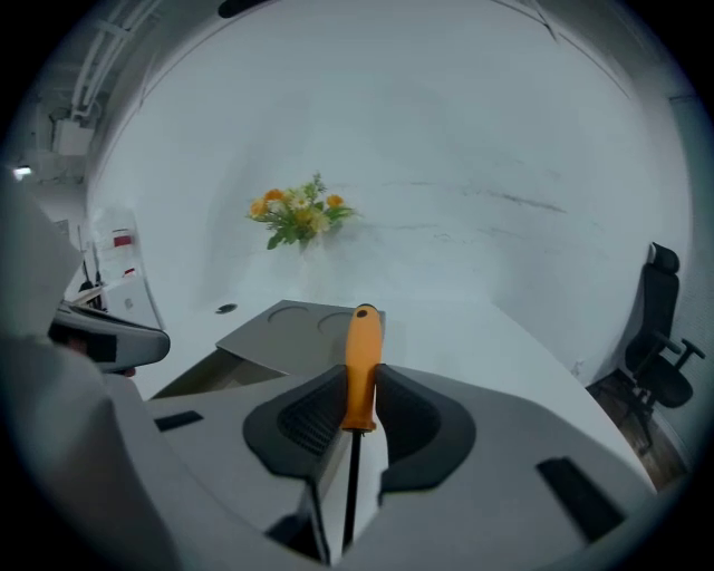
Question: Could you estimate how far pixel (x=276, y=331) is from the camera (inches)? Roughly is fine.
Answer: 10 inches from the camera.

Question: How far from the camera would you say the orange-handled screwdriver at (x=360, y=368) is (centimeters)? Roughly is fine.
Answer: The camera is 11 centimeters from the orange-handled screwdriver at (x=360, y=368).

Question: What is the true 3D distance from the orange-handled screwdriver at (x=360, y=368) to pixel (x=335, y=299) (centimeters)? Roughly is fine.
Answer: Just about 38 centimeters.

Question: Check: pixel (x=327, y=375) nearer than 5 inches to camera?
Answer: Yes

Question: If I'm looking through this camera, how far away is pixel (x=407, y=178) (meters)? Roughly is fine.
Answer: It's about 0.36 meters away.

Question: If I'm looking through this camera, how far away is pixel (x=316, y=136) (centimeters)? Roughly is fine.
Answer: 35 centimeters, roughly.

